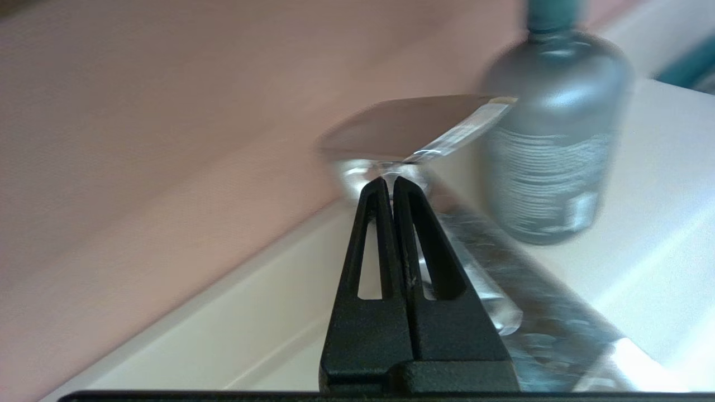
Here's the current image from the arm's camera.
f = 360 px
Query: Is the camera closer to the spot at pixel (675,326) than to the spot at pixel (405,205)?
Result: nope
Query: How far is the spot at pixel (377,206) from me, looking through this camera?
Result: 11.7 centimetres
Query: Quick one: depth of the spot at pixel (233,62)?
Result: 18.6 centimetres
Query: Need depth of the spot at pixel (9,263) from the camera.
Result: 18.3 centimetres
